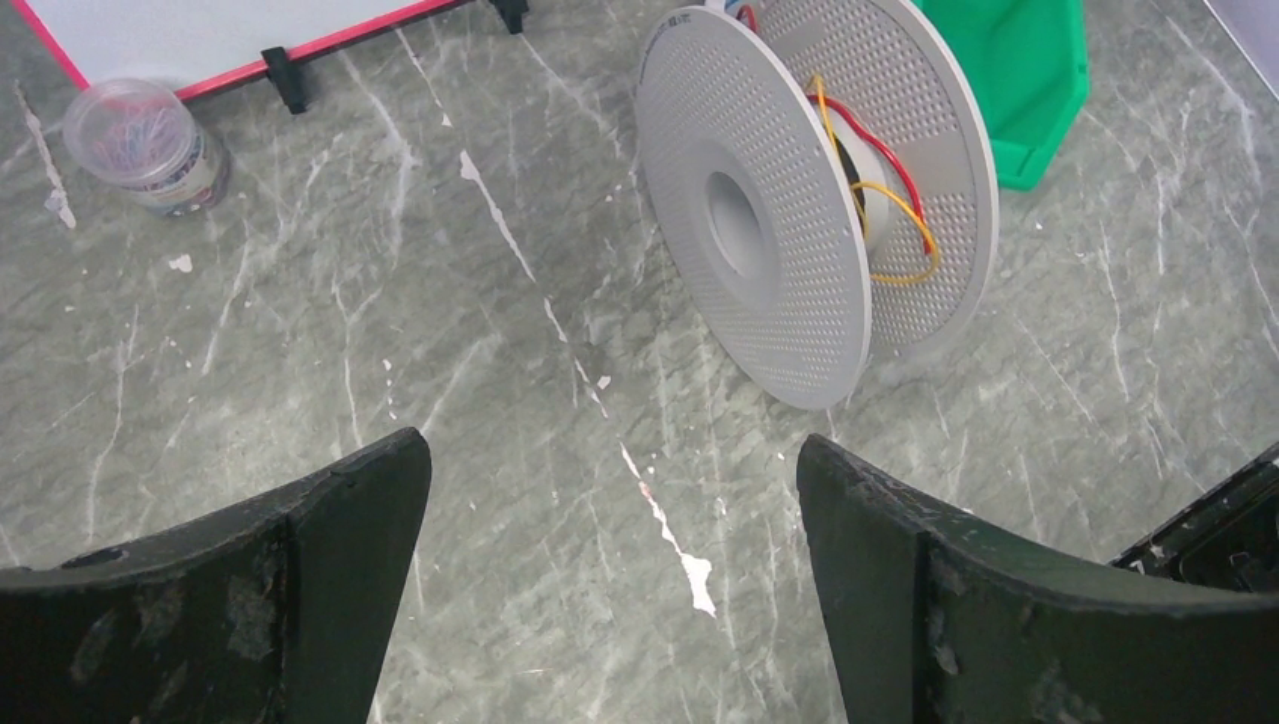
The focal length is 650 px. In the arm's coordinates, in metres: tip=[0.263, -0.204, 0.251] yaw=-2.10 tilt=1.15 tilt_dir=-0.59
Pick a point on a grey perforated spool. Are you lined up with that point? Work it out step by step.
Grey perforated spool: pixel (762, 211)
Spot straight below the gripper: (571, 500)
Gap right in the image ≈ 0.074 m
Gap up in the image ≈ 0.120 m
Image right, in the arm's axes = (cos(yaw), sin(yaw)) = (cos(-2.10), sin(-2.10)) = (-0.505, -0.863)
Image up, in the arm's axes = (-sin(yaw), cos(yaw)) = (0.863, -0.505)
Move = gap right × image right + gap up × image up = 0.074 × (-0.505, -0.863) + 0.120 × (0.863, -0.505) = (0.066, -0.124) m
Target = tip + move = (0.263, -0.204) + (0.066, -0.124) = (0.329, -0.328) m
Length of the move = √(0.066² + (-0.124)²) = 0.140 m
Lined up (within 0.02 m)? 0.140 ≥ 0.02, so no
